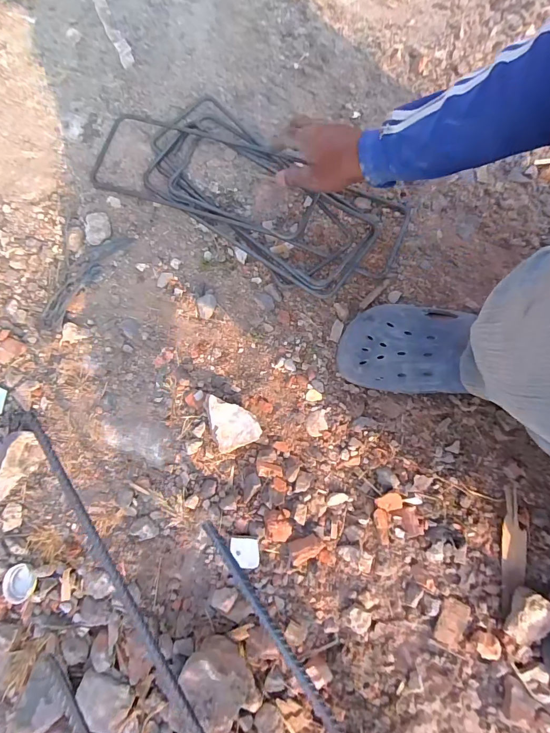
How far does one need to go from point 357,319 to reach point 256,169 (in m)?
0.29

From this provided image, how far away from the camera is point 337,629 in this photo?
1.525 feet

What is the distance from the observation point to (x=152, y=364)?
0.51 meters

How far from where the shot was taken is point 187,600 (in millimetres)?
477

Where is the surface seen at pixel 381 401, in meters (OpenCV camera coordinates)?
(0.139, 0.044, 0.508)

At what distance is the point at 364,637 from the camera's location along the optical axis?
46.7 cm

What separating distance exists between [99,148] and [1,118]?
0.611ft

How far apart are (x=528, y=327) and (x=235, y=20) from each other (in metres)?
0.79

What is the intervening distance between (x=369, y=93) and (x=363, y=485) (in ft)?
2.03

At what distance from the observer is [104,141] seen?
0.57m

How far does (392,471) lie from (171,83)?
70.1 cm

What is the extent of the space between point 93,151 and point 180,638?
2.318 ft

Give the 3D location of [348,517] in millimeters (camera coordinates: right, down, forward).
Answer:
(92, 192, 500)

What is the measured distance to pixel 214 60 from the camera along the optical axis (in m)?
0.60

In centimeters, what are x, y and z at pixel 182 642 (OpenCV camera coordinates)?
(-11.2, 32.5, 45.5)

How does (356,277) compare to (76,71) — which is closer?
(356,277)

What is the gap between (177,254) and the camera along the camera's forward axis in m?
0.55

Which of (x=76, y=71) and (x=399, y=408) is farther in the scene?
(x=76, y=71)

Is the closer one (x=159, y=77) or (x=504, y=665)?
(x=504, y=665)

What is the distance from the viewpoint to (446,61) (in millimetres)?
608

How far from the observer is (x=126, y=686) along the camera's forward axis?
1.449 feet
